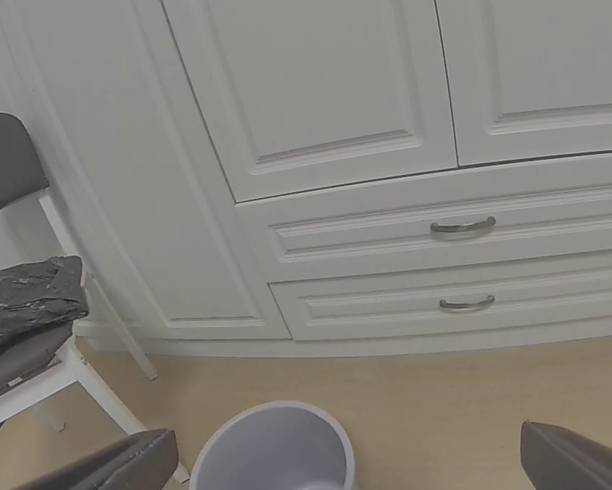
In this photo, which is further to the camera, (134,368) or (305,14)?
(134,368)

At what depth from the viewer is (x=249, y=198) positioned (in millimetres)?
683

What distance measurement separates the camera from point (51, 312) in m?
0.49

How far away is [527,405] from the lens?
62.5 cm

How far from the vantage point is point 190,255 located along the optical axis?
0.80 meters

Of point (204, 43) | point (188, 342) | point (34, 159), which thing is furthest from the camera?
point (188, 342)

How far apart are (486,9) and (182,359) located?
1.09 meters

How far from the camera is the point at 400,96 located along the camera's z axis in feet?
1.71

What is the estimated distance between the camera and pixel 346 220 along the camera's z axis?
65.3 centimetres

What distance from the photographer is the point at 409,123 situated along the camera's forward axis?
0.54 m

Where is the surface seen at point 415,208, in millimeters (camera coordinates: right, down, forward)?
(182, -61, 605)

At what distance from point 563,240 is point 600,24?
0.35 metres

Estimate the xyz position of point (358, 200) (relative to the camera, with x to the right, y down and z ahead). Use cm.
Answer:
(8.8, -7.5, 62.3)

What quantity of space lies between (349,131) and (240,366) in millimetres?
679

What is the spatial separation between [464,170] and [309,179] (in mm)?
256

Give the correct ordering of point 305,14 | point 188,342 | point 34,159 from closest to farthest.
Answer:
point 305,14
point 34,159
point 188,342

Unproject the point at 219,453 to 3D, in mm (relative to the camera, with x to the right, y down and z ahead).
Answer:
(-133, 308, 510)

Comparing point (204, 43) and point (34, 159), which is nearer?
point (204, 43)

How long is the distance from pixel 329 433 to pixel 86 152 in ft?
2.32

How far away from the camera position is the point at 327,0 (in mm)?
469

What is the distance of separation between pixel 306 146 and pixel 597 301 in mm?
644

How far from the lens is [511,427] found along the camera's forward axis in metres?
0.60

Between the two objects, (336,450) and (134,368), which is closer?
(336,450)
